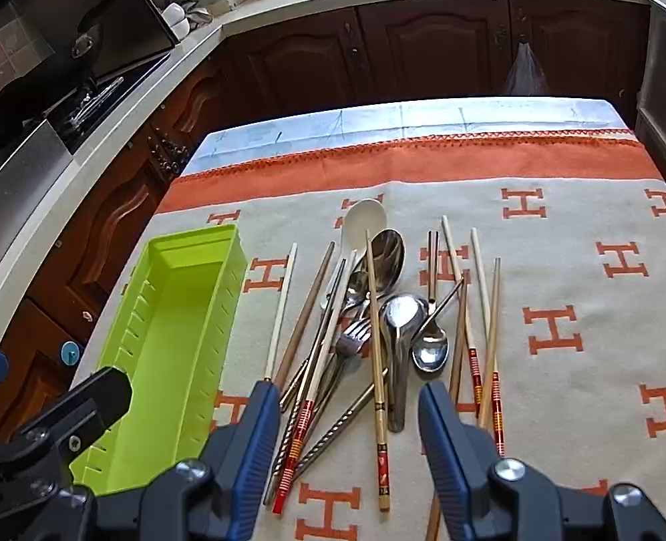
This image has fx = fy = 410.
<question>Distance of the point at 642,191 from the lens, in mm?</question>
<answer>Maybe 352 millimeters.</answer>
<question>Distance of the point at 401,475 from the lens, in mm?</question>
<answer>Maybe 254 millimeters.</answer>
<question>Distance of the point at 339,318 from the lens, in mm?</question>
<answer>Maybe 351 millimeters.</answer>
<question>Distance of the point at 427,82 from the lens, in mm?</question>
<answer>Maybe 946 millimeters.</answer>
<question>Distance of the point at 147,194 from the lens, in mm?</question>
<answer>Maybe 710 millimeters.</answer>
